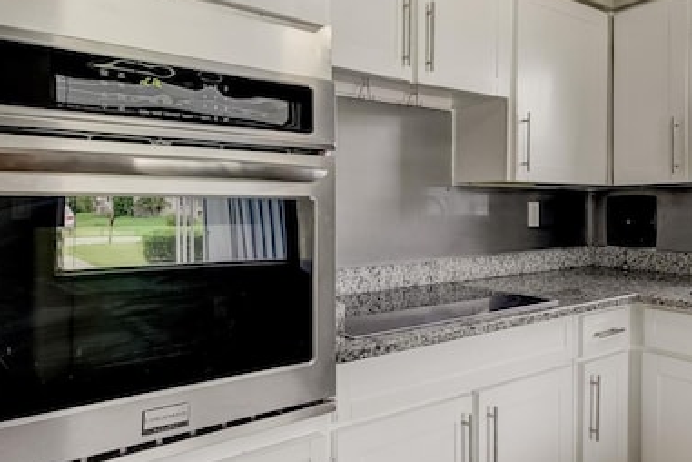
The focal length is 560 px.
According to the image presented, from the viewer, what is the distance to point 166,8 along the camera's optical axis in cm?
110

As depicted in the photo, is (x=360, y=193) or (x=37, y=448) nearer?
(x=37, y=448)

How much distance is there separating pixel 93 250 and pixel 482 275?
1742 mm

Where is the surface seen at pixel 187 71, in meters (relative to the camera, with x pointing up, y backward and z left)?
(0.30, -1.10, 0.29)

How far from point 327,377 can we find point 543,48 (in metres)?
1.63

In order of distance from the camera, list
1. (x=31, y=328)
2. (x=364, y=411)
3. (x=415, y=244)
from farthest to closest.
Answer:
(x=415, y=244)
(x=364, y=411)
(x=31, y=328)

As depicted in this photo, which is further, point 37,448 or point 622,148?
point 622,148

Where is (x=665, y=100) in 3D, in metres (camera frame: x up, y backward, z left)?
(0.56, -2.26, -1.39)

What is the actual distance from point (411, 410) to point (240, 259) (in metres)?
0.66

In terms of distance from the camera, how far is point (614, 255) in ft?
9.03

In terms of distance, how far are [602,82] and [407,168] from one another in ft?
3.42

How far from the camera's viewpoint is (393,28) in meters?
1.81

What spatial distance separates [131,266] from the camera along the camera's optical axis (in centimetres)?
106

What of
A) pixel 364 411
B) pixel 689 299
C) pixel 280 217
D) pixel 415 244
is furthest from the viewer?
pixel 415 244

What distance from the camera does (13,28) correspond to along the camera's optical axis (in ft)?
3.21

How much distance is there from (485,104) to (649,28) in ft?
2.97

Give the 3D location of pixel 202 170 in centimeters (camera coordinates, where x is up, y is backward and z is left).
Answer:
(12, -111, 26)

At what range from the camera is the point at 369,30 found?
5.77ft

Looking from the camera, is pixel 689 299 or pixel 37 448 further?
pixel 689 299

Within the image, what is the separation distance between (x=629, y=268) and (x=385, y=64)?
1729mm

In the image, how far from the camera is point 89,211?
3.36 ft

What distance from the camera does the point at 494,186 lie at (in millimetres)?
2427

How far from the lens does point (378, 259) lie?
215 cm
